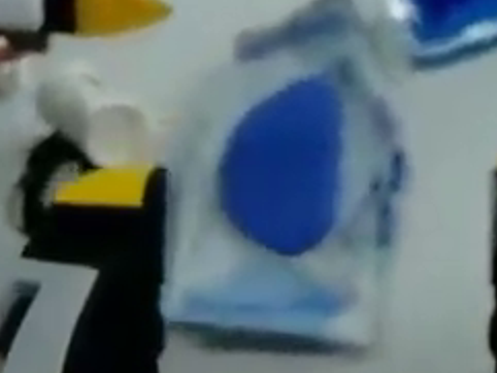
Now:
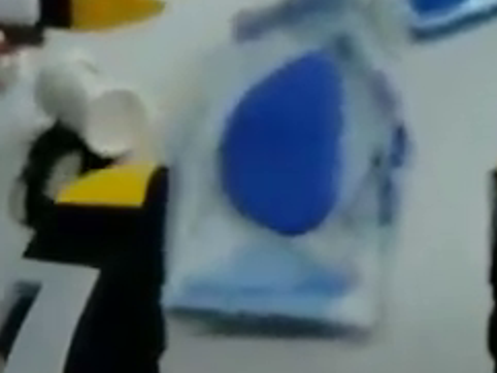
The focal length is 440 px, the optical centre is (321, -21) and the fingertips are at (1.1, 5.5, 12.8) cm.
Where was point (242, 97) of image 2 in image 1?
[243, 118]
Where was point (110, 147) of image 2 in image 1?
[110, 159]
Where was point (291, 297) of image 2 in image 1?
[289, 315]
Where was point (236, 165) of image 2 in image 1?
[235, 186]
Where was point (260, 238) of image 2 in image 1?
[259, 257]
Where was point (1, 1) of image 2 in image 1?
[4, 5]
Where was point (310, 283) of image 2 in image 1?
[308, 301]
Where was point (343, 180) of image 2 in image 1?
[342, 203]
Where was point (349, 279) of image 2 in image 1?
[347, 298]
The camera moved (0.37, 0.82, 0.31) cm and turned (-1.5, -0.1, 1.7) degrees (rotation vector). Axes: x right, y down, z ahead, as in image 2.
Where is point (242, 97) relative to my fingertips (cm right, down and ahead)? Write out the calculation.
In image 1: (243, 118)
Lens distortion: too large to triangulate
Depth ≈ 26.8 cm
Right of the camera ≈ -5.0 cm
Down from the camera ≈ 7.5 cm
From the fingertips = (right, down, depth) − fingertips = (-5.0, 7.5, 26.8) − (1.1, 5.5, 12.8) = (-6.1, 2.0, 14.0) cm
Would closing now pinch that exact spot? no
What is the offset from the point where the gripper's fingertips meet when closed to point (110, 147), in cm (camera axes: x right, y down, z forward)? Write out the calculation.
In image 1: (110, 159)
Lens distortion: too large to triangulate
Depth ≈ 29.2 cm
Right of the camera ≈ -16.2 cm
Down from the camera ≈ 12.9 cm
From the fingertips = (right, down, depth) − fingertips = (-16.2, 12.9, 29.2) − (1.1, 5.5, 12.8) = (-17.3, 7.4, 16.4) cm
Would closing now pinch that exact spot? no
